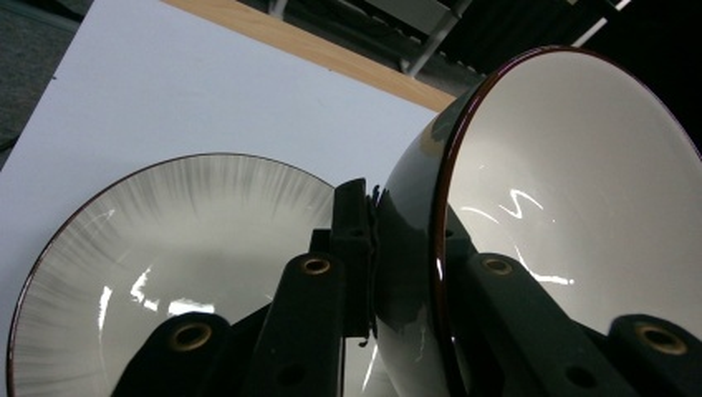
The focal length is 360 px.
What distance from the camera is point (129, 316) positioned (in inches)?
6.30

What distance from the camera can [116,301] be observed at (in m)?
0.159

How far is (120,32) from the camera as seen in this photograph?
0.847 feet

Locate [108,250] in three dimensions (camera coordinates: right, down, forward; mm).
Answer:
(-109, 23, 161)

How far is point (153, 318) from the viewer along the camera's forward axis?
165 mm

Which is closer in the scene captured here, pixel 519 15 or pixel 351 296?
pixel 351 296

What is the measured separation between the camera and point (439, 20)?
1655 millimetres

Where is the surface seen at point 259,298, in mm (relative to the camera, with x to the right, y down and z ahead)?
(-50, 54, 194)

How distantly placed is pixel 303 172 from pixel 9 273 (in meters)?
0.146

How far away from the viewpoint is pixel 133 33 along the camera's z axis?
0.264 metres

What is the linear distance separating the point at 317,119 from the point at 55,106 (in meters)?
0.180

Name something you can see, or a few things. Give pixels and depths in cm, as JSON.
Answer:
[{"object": "plate", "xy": [173, 255], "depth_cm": 18.3}]

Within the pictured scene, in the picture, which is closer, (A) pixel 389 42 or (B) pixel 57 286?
(B) pixel 57 286

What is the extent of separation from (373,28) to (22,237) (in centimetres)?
214.6

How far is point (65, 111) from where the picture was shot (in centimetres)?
20.4

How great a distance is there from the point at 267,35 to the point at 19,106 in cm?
80.8

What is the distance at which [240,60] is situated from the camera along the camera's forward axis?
1.019 ft

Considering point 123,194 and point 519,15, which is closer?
point 123,194
